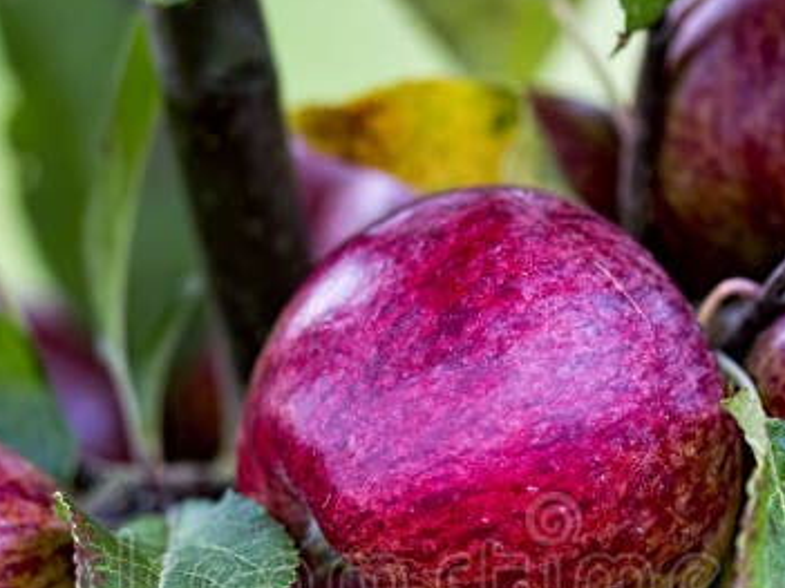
Which is the more distant of the yellowing leaf at (428, 133) and the dark red apple at (493, 443)?
[1] the dark red apple
[2] the yellowing leaf

2

How far does the dark red apple at (493, 443) sit from the yellowing leaf at (428, 133)?
[1] 12.1 centimetres
[2] 7.2 centimetres

1

